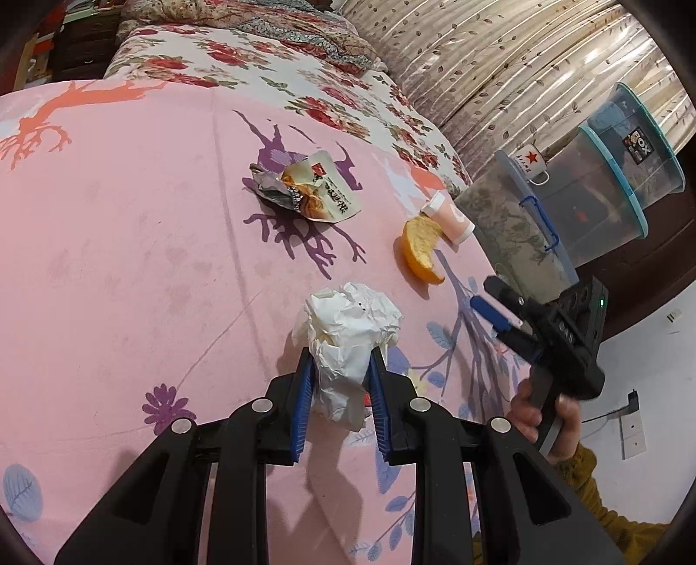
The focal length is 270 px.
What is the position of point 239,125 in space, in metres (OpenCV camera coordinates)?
(-0.113, -0.186, 0.240)

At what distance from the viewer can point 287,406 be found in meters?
0.080

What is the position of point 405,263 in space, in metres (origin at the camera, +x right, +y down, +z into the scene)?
(0.070, -0.032, 0.285)

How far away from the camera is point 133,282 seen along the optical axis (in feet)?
0.372

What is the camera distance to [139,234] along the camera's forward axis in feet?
0.412

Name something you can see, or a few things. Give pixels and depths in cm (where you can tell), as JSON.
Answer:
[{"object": "torn snack wrapper", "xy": [309, 186]}, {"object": "orange peel", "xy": [419, 247], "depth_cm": 28.0}, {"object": "red star", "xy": [531, 156], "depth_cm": 51.5}, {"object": "crumpled white paper ball", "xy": [348, 330], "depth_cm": 11.0}, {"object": "flowered quilt", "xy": [304, 87], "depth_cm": 61.0}, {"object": "tipped pink paper cup", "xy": [450, 217], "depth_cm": 37.7}]

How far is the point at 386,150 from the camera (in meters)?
0.643

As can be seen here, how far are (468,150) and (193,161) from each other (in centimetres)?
144.3

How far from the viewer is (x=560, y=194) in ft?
1.736

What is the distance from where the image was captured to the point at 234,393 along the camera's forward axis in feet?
0.403

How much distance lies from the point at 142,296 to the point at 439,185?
611mm

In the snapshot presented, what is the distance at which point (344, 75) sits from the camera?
96.9 cm

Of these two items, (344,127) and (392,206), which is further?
(344,127)

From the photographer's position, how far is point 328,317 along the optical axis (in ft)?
0.362

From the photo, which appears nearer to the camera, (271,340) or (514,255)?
(271,340)

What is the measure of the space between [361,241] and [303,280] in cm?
9.0

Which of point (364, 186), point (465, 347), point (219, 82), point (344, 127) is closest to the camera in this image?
point (465, 347)

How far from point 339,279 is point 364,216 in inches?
4.19
